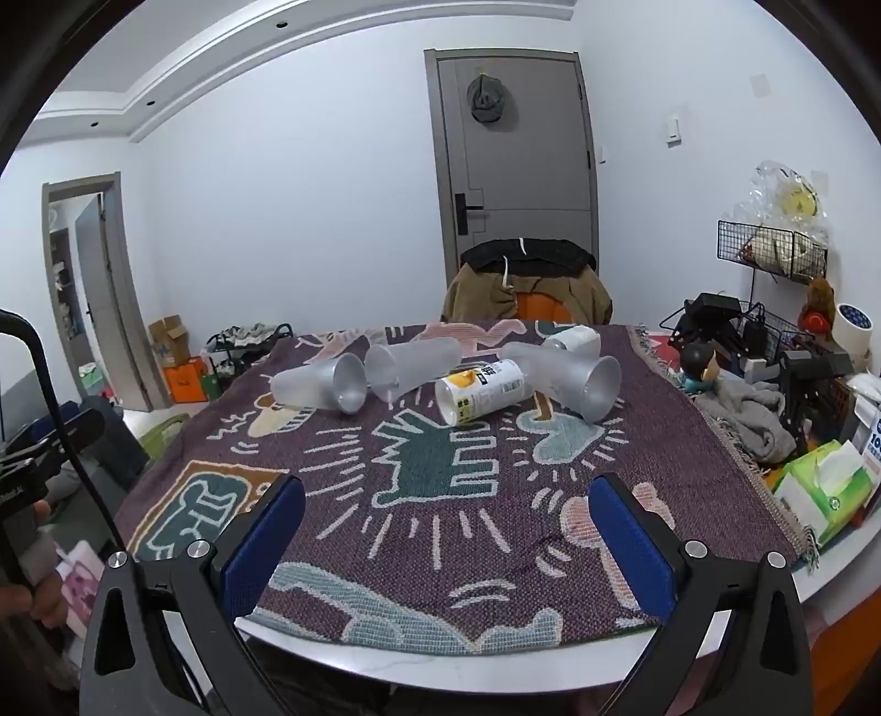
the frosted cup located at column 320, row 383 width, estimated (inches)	3
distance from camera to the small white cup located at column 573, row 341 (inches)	20
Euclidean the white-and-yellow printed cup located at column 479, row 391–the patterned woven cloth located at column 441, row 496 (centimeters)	14
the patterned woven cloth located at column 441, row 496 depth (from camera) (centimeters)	32
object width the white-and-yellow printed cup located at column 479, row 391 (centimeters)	6
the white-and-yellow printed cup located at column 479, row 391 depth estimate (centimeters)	41
